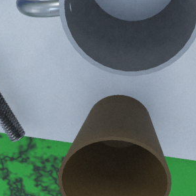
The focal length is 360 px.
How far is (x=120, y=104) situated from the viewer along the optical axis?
0.316 metres

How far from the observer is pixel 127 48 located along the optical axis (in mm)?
245

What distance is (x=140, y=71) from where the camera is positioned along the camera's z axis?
0.694ft

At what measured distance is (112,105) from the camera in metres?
0.314

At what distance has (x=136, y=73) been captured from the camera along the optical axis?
0.213 metres

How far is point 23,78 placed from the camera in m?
0.340

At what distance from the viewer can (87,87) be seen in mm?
339

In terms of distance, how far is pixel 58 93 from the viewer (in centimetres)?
34.4

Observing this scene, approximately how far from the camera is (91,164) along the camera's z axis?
334mm
